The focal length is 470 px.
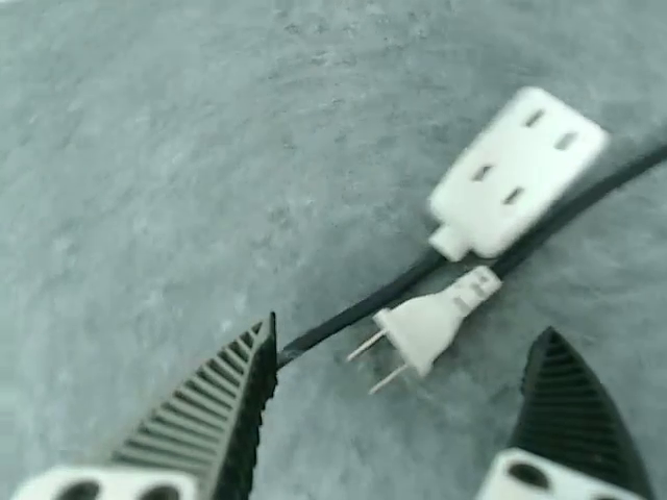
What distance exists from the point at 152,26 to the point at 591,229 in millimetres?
189

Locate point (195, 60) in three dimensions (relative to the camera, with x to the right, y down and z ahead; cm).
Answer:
(-5.3, -7.6, 19.6)

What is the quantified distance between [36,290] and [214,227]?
0.247 ft

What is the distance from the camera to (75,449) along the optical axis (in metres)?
0.17

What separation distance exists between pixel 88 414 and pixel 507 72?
0.639 ft

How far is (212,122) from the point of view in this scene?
189mm

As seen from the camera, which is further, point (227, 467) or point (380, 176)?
point (380, 176)

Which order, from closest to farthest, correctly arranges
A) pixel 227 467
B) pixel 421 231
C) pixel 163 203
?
pixel 227 467, pixel 421 231, pixel 163 203

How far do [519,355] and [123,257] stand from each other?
145 mm

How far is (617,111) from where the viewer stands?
0.524 ft

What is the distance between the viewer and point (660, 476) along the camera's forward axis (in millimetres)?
134

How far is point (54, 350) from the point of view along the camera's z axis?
0.18 meters

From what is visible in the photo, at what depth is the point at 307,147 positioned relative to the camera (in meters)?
0.18

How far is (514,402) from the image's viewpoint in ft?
0.47

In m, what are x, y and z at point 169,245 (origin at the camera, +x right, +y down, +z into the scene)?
(-0.059, 0.000, 0.180)

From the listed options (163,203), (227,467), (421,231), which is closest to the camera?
(227,467)

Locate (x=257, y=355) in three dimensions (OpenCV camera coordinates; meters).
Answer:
(-0.015, 0.025, 0.107)

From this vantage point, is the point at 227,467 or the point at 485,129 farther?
the point at 485,129

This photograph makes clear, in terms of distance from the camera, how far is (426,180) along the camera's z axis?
6.61 inches

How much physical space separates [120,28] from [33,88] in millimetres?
46

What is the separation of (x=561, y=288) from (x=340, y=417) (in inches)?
3.18

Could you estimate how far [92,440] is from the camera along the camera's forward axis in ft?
0.55
